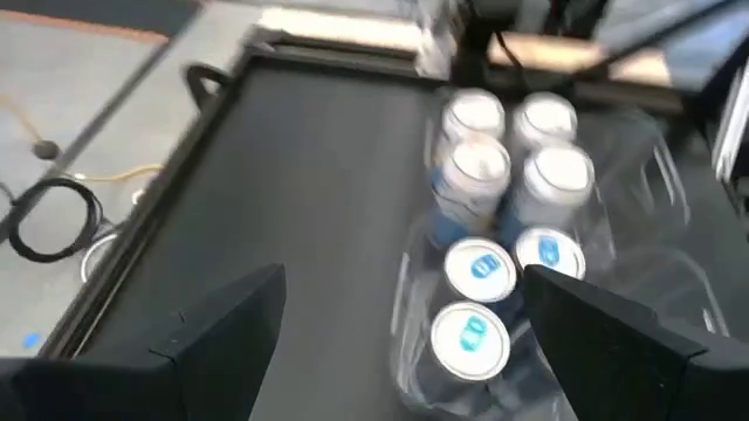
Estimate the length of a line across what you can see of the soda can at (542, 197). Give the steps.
True size ~ 5.7 cm
Edges: (517, 186), (575, 213)
Size in pixels = sqrt((575 - 517)**2 + (213 - 186)**2) = 64 px
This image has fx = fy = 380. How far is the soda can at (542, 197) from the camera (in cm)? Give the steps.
Depth = focal length * true size / size in pixels = 380 * 5.7 / 64 = 33.8 cm
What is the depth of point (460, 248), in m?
0.286
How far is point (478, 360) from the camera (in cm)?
24.2
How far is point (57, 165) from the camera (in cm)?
164.6
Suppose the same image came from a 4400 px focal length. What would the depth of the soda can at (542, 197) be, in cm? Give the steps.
Depth = focal length * true size / size in pixels = 4400 * 5.7 / 64 = 391.9 cm
